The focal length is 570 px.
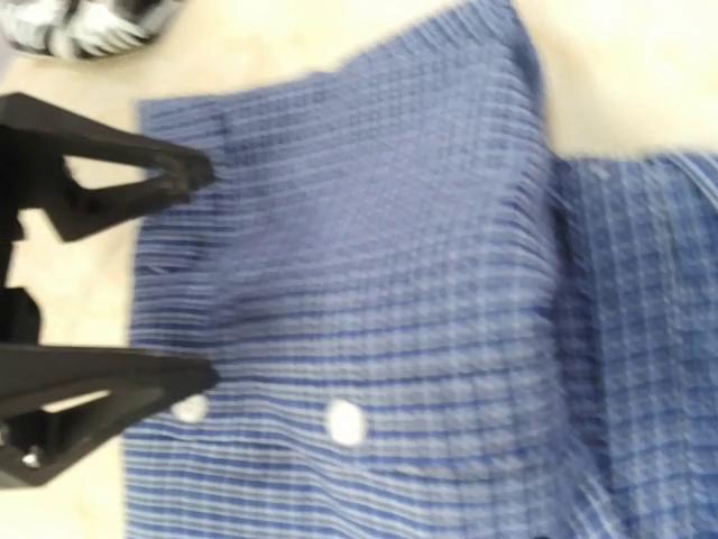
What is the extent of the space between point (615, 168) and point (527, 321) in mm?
75

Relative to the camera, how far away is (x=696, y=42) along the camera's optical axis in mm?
206

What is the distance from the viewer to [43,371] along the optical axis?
13.4 cm

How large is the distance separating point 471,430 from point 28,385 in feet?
0.37

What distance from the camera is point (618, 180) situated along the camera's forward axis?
0.593ft

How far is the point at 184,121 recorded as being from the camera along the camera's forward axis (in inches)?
10.90

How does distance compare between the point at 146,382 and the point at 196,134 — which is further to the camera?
the point at 196,134

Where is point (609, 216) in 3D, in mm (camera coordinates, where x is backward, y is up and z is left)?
(-178, 18, -84)

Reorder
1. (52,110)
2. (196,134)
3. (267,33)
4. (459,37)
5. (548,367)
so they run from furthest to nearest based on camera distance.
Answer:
(267,33), (196,134), (459,37), (52,110), (548,367)

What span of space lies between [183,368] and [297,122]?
5.37 inches

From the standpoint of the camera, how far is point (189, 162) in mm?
197

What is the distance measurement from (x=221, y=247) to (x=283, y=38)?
150mm

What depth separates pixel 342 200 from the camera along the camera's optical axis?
22.2 cm

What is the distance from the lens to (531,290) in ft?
0.48

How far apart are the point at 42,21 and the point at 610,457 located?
548 mm

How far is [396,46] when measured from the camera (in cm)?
24.5

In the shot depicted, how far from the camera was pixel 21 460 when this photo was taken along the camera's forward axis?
0.16m

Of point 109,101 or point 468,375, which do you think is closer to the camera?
point 468,375

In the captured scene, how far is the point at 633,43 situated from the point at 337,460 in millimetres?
205

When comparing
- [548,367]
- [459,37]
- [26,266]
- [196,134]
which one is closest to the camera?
[548,367]

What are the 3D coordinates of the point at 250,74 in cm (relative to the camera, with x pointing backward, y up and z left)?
(-33.6, 11.9, 6.3)

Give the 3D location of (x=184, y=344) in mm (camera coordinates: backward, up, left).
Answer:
(-231, -31, 70)

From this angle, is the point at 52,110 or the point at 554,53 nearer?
the point at 52,110
